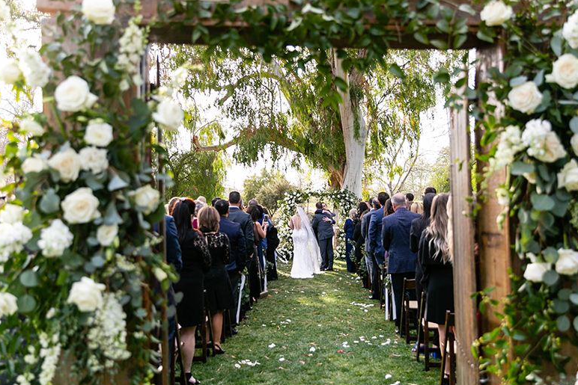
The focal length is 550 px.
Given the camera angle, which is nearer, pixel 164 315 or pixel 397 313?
pixel 164 315

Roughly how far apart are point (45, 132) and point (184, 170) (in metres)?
17.8

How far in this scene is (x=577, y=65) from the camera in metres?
2.53

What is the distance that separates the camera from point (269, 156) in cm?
1813

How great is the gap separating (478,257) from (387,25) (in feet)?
4.97

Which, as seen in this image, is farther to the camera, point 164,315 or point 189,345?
point 189,345

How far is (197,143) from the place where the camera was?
2140 centimetres

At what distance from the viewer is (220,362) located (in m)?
6.88

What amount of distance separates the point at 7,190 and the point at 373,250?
751 cm

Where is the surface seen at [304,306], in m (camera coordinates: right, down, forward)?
(0.30, 2.17, 10.50)

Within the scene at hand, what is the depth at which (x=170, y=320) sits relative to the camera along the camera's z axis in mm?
4757

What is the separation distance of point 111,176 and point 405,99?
1404cm

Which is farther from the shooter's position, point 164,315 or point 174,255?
point 174,255

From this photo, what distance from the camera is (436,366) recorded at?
645 centimetres

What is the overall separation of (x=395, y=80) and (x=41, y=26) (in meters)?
14.3

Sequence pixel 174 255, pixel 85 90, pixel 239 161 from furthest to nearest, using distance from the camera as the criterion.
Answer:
pixel 239 161 > pixel 174 255 > pixel 85 90

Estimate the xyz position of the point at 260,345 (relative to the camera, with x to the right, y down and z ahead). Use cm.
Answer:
(-40, 213, 763)

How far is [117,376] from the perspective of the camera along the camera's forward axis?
9.30 feet

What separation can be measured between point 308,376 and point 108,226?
4.36 m

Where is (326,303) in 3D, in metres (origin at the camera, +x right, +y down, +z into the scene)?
(0.75, 2.19, 10.83)

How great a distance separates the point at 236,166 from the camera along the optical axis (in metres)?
18.6

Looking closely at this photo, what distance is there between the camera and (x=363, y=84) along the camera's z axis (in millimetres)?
17131

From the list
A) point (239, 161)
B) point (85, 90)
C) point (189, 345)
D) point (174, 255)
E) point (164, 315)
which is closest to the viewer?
point (85, 90)
